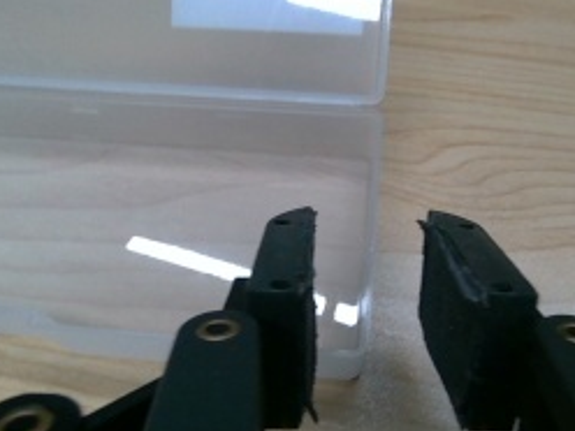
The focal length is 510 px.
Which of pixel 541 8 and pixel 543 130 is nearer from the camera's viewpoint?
pixel 543 130

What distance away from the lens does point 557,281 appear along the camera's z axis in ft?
0.420

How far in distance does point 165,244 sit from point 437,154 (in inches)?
3.38

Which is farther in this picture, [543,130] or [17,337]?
[543,130]

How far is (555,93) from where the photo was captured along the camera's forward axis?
0.541 feet

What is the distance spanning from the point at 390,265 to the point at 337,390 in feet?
0.119

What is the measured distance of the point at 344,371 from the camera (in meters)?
0.120

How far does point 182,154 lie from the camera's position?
0.160 metres

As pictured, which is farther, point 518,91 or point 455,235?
point 518,91

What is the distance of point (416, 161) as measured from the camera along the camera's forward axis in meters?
0.154

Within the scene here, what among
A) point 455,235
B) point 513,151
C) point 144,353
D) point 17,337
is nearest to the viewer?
point 455,235

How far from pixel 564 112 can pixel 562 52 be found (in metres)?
0.030

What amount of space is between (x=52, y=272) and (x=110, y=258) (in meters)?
0.016

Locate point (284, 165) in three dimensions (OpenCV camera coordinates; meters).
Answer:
(-0.001, -0.015, 0.154)

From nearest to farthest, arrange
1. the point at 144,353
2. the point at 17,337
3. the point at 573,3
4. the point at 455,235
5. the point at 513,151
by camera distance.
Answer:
the point at 455,235, the point at 144,353, the point at 17,337, the point at 513,151, the point at 573,3

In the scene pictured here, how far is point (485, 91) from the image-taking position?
6.62 inches

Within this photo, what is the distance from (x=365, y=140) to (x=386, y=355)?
0.069 m

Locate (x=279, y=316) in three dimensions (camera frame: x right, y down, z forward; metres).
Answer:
(-0.001, 0.015, 0.073)

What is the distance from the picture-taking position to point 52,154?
0.505ft

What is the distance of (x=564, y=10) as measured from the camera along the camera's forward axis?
188mm

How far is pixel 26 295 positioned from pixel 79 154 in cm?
4.7

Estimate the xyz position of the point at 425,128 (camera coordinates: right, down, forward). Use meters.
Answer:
(0.045, -0.028, 0.161)

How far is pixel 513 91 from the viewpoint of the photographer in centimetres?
16.7
